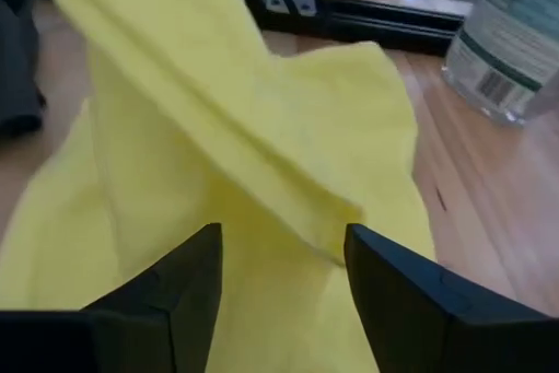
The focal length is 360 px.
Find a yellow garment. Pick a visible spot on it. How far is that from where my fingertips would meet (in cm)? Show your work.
Where the fingertips would meet: at (279, 238), depth ≈ 10.9 cm
Yellow garment: at (231, 136), depth ≈ 10.4 cm
Forward = object depth - fingertip depth = 10.4 - 10.9 = -0.5 cm
Right of the fingertips ≈ -1.5 cm
Down from the fingertips ≈ -3.1 cm
Total distance = √(forward² + right² + down²) = √((-0.5)² + (-1.5)² + (-3.1)²) = 3.5 cm
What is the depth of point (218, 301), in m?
0.098
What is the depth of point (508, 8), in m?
0.274
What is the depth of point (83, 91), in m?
0.262
